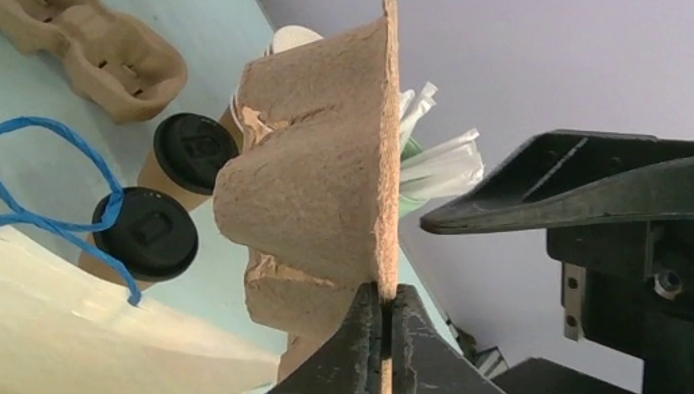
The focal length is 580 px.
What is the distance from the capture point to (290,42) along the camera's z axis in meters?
0.605

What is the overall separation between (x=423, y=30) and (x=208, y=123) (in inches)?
14.83

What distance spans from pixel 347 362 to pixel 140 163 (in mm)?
610

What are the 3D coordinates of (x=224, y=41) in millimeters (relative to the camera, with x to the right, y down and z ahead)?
(-168, -215, 832)

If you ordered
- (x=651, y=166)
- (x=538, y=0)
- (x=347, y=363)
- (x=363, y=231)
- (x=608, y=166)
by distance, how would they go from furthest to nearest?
1. (x=538, y=0)
2. (x=608, y=166)
3. (x=651, y=166)
4. (x=363, y=231)
5. (x=347, y=363)

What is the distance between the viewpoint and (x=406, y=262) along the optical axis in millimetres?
864

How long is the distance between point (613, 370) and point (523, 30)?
0.485 metres

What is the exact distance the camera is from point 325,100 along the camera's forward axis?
0.149 meters

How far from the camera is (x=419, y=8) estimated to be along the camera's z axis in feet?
2.716

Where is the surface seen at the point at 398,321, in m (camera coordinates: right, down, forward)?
(0.010, 0.024, 0.112)

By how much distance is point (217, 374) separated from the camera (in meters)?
0.345

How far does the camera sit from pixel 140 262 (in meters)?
0.488

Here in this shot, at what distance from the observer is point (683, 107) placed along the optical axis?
652 mm

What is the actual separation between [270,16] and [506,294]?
596 mm

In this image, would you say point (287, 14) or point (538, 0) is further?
point (287, 14)

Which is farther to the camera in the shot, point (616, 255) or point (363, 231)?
point (616, 255)

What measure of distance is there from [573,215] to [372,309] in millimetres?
110

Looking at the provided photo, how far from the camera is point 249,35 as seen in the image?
2.871 ft

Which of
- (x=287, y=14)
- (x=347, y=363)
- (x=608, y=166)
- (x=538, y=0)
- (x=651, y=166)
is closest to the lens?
(x=347, y=363)

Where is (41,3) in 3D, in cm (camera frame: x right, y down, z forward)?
(-31.5, -20.0, 63.6)

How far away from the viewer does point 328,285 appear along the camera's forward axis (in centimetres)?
14.9

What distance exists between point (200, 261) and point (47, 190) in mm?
161

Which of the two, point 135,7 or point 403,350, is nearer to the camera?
point 403,350
